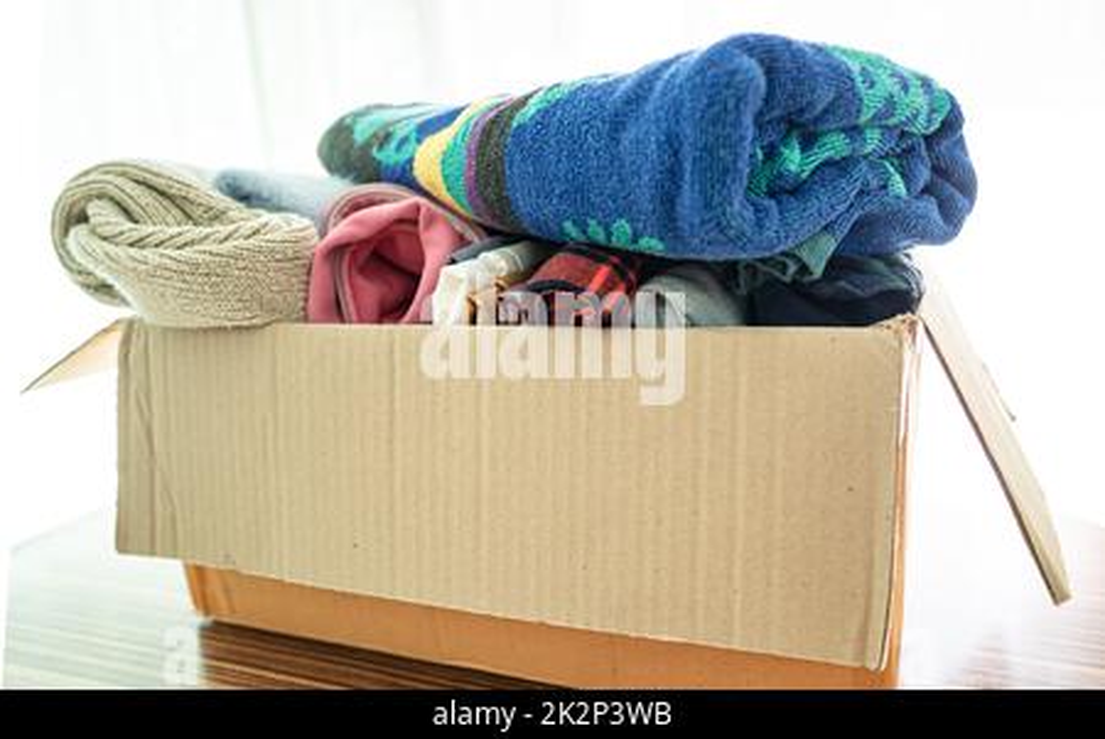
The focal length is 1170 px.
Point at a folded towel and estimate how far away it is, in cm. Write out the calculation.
Pixel: (688, 153)
Opposite edges: (320, 153), (963, 153)
Size in pixels = 963 − 320 = 643 px
Physical size ≈ 32.0 cm
Depth = focal length × physical size / size in pixels = 1170 × 32.0 / 643 = 58.2 cm
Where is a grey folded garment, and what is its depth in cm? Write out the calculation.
Pixel: (283, 192)
Opposite edges: (214, 182), (335, 200)
Size in pixels = √((335 − 214)² + (200 − 182)²) = 122 px
Physical size ≈ 7.9 cm
Depth = focal length × physical size / size in pixels = 1170 × 7.9 / 122 = 75.8 cm
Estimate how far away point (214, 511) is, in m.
0.698
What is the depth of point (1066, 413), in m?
0.934
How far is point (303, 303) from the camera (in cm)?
69.2
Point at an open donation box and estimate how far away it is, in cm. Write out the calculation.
Pixel: (548, 494)
Opposite edges: (33, 384), (1049, 524)
Size in pixels = √((1049 − 33)² + (524 − 384)²) = 1026 px
Physical size ≈ 54.2 cm
Depth = focal length × physical size / size in pixels = 1170 × 54.2 / 1026 = 61.8 cm
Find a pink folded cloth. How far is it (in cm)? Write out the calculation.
Pixel: (381, 256)
Opposite edges: (308, 315), (445, 209)
Size in pixels = √((445 − 308)² + (315 − 209)²) = 173 px
Physical size ≈ 10.2 cm
Depth = focal length × physical size / size in pixels = 1170 × 10.2 / 173 = 69.0 cm
